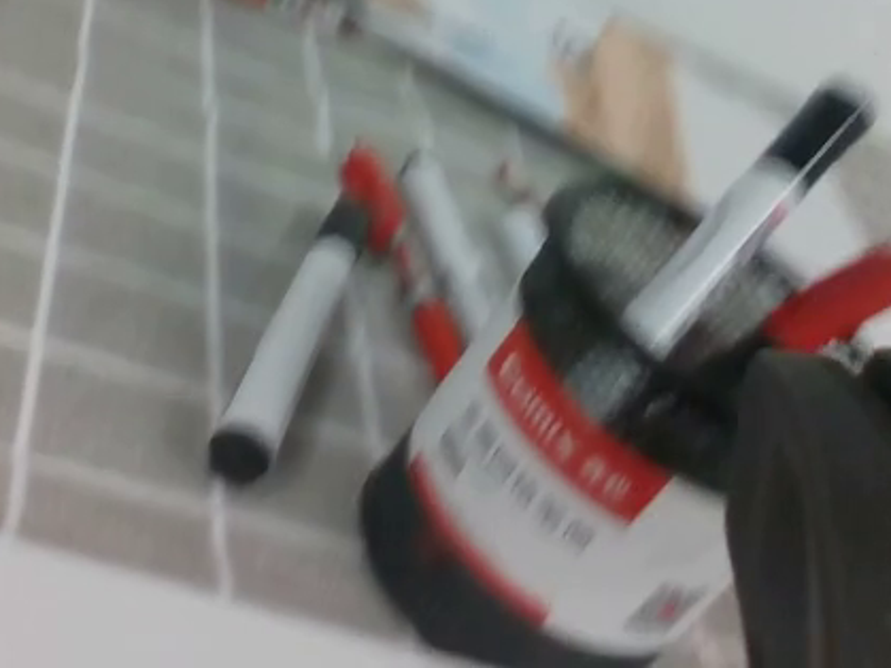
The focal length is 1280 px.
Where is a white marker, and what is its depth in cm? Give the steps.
Location: (251, 428)
Edges: (267, 330), (315, 353)
Span in pixels = sqrt((315 - 267)**2 + (353 - 330)**2) = 53 px
Actual span ~ 1.4 cm
Depth = focal length * actual span / span in pixels = 1280 * 1.4 / 53 = 33.8 cm
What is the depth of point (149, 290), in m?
0.359
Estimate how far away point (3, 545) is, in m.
0.264
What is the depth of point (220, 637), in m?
0.271
